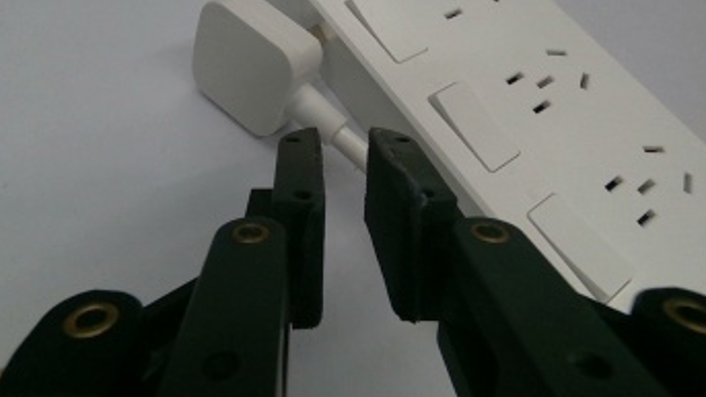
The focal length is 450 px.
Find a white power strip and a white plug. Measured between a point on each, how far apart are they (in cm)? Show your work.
White power strip: at (462, 64), depth ≈ 14.4 cm
White plug: at (256, 60), depth ≈ 12.8 cm
Offset in the image plane ≈ 6.4 cm
Depth offset = 14.4 - 12.8 = 1.6 cm
Straight-line distance = sqrt(offset in the image plane^2 + depth offset^2) = sqrt(6.4^2 + 1.6^2) = 6.6 cm
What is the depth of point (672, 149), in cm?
14.1
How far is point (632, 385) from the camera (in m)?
0.05
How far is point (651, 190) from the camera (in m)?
0.13
